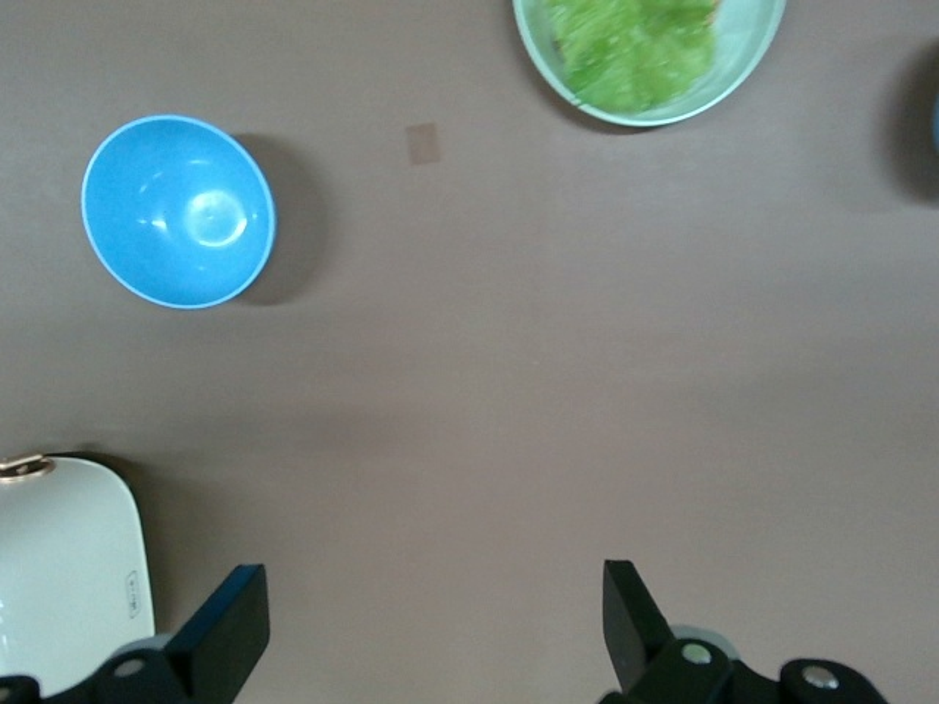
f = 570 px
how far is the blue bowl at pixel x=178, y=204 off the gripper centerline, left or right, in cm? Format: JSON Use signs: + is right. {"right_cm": -22.3}
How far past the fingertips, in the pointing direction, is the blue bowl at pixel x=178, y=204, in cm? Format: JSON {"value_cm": 29.5}
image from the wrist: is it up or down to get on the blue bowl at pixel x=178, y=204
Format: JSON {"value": "up"}
